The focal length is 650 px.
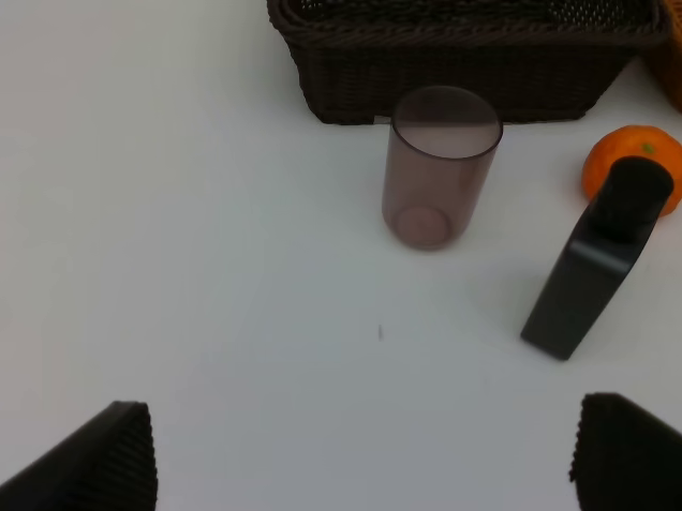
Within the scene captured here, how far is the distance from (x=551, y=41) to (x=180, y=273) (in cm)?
29.5

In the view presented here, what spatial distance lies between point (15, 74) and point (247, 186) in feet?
0.743

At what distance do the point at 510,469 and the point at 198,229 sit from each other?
257mm

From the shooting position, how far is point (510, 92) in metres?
0.497

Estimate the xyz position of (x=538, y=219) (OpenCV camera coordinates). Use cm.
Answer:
(14.7, -2.7, 48.4)

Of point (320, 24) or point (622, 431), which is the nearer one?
point (622, 431)

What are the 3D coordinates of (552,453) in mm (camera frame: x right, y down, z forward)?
(122, 115, 377)

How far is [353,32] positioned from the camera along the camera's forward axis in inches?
17.41

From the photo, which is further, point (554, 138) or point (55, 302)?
point (554, 138)

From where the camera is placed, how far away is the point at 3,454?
357 mm

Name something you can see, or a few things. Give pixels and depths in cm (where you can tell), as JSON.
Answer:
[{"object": "cup", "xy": [439, 168], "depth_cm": 38.5}, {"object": "orange", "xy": [606, 163]}]

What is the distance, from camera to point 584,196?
49.8 cm

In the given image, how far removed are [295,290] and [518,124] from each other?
0.806 feet

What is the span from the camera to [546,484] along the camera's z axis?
1.201 ft

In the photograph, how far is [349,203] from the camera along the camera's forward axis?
1.588 feet

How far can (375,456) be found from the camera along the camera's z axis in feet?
1.212

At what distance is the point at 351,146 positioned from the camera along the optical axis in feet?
1.704

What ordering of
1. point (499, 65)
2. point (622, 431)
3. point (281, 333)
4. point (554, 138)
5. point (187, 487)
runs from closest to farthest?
point (622, 431) → point (187, 487) → point (281, 333) → point (499, 65) → point (554, 138)
